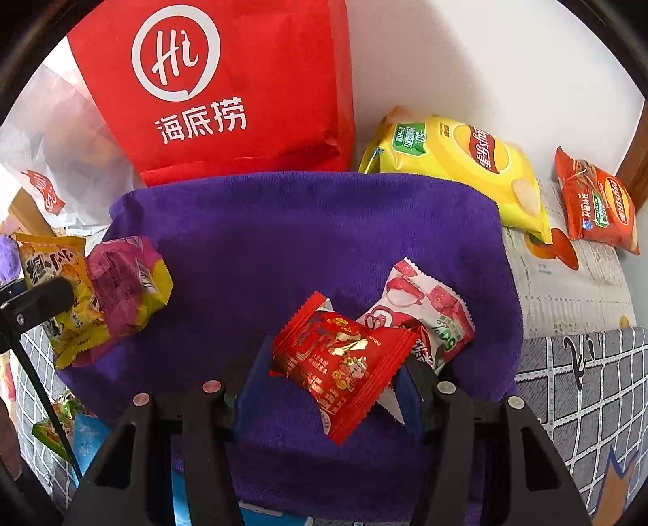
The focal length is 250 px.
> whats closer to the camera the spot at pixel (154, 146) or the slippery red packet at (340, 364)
slippery red packet at (340, 364)
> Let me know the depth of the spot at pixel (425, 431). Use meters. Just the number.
0.062
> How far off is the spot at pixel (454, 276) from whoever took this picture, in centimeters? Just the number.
14.0
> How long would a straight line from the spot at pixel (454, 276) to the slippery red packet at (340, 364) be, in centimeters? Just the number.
9.1
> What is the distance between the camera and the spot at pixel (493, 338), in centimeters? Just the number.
10.6
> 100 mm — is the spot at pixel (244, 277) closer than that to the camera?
no
